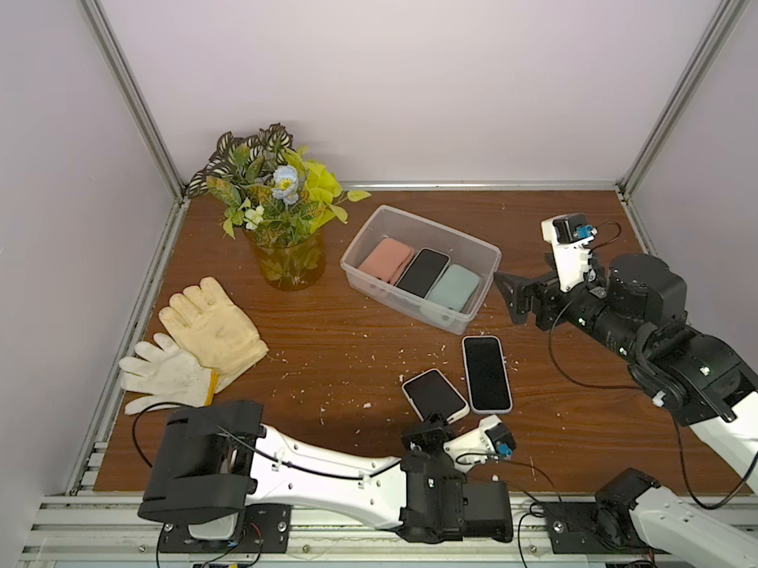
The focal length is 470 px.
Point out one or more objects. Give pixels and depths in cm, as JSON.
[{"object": "clear plastic storage box", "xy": [430, 273], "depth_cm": 104.8}, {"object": "black phone in box", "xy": [421, 277], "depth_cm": 104.6}, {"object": "green cased phone", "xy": [455, 281], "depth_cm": 103.6}, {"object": "white phone black screen", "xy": [485, 362], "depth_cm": 92.0}, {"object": "pink cased phone", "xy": [388, 261], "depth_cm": 106.6}, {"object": "artificial green leafy plant", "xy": [276, 194], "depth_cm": 87.0}]
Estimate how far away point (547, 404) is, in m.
0.879
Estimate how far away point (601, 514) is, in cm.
66.5
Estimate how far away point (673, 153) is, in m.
1.106
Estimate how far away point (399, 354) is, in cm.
94.2
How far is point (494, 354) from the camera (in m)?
0.935
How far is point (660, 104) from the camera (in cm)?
106.8
